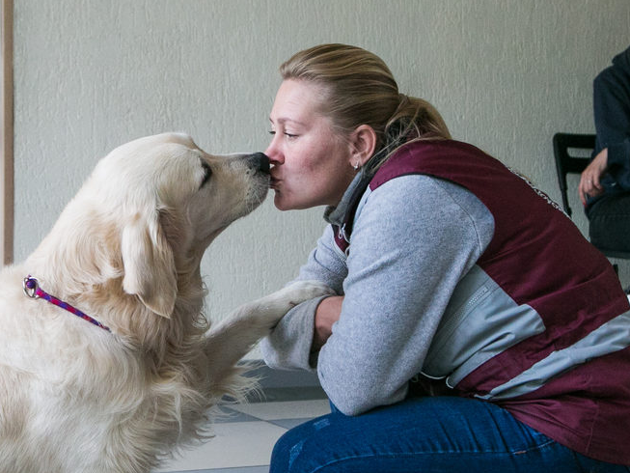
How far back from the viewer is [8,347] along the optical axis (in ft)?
6.58

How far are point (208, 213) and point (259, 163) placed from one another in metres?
0.13

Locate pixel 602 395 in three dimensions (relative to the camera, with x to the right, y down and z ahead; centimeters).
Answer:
(42, 23, 204)

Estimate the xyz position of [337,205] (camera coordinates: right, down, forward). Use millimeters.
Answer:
(35, -51, 2225)

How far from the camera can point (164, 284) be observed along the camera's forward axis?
6.53 feet

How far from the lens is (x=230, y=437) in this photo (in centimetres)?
369

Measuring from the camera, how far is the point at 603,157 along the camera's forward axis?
4347 mm

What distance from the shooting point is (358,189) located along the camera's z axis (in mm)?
2150

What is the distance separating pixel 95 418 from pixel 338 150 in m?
0.57

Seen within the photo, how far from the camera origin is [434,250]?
77.3 inches

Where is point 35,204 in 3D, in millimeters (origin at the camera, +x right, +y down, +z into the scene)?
(-815, -94, 3926)

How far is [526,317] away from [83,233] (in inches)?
25.9

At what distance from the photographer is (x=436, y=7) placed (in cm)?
442

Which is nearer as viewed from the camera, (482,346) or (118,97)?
(482,346)

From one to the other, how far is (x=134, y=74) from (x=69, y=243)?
2094mm

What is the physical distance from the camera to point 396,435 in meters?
2.07

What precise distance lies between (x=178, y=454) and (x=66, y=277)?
0.35m

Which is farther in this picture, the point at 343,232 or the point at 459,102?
the point at 459,102

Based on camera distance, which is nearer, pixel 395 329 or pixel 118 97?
pixel 395 329

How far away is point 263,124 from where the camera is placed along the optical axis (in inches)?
165

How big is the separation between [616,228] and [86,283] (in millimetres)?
2604
